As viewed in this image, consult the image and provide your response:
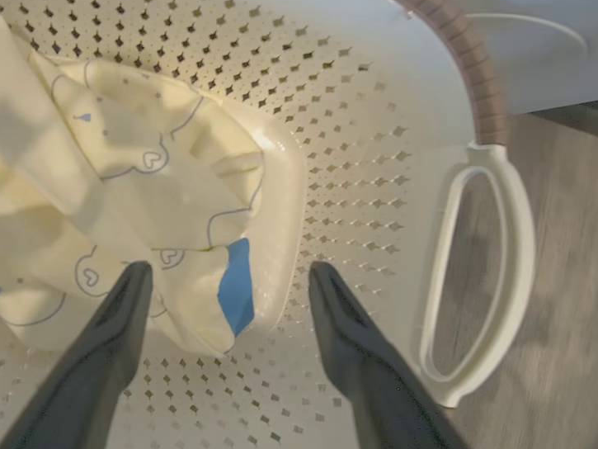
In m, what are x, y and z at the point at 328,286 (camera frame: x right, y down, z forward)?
(0.006, 0.014, 0.093)

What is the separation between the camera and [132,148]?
8.13 inches

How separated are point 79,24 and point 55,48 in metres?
0.031

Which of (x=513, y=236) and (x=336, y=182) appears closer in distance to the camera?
(x=513, y=236)

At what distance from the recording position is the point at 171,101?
0.244 meters

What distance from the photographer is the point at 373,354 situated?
7.7 cm

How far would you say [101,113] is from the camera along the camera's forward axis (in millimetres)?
199

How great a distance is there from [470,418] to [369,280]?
34.4 cm

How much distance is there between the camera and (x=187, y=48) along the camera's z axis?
0.229 m

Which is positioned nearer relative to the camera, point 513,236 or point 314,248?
point 513,236

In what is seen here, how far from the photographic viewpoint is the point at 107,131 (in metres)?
0.200

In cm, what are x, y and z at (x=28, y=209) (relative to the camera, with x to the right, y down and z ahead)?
(-13.7, -0.8, 18.7)

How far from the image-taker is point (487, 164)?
0.547 feet

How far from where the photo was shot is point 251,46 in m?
0.218

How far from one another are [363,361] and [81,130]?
0.610 feet

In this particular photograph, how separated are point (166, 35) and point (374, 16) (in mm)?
118
